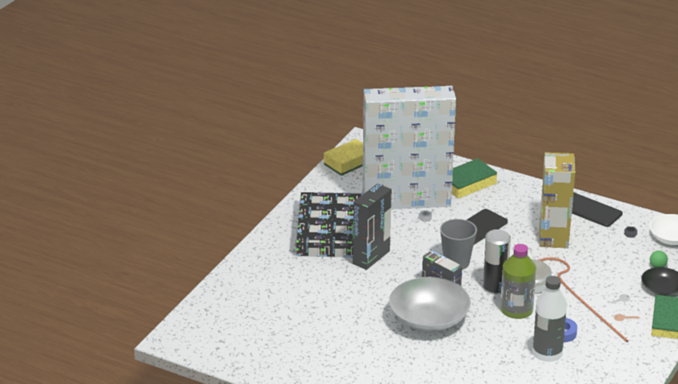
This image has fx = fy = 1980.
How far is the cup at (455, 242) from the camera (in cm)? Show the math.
Physical size ≈ 6.8 cm
Endpoints: (441, 239), (472, 246)
Apparent size = sqrt((472 - 441)^2 + (246 - 239)^2) = 32 px
Depth = focal length * physical size / apparent size = 1980 * 6.8 / 32 = 420.8 cm
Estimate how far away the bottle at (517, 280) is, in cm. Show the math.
Physical size ≈ 6.7 cm
Endpoints: (502, 280), (535, 282)
Apparent size = sqrt((535 - 502)^2 + (282 - 280)^2) = 33 px
Depth = focal length * physical size / apparent size = 1980 * 6.7 / 33 = 402.0 cm
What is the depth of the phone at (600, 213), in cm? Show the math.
Physical size ≈ 11.0 cm
Endpoints: (572, 202), (616, 220)
Apparent size = sqrt((616 - 572)^2 + (220 - 202)^2) = 48 px
Depth = focal length * physical size / apparent size = 1980 * 11.0 / 48 = 453.8 cm
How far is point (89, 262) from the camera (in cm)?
533.4
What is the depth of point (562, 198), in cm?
424.9
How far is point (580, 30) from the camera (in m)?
6.423
